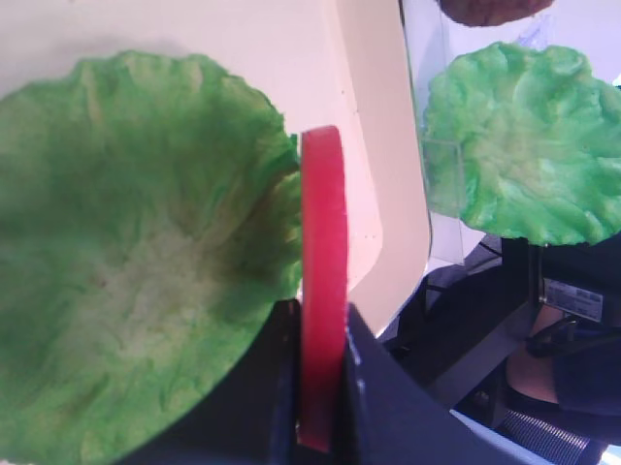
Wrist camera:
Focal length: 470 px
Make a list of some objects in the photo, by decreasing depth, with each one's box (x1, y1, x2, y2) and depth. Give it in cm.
- clear plastic container: [403, 0, 621, 267]; 25.0 cm
- green lettuce leaf: [424, 43, 621, 244]; 24.1 cm
- beige tray: [0, 0, 429, 331]; 20.2 cm
- green lettuce leaf: [0, 52, 301, 465]; 13.4 cm

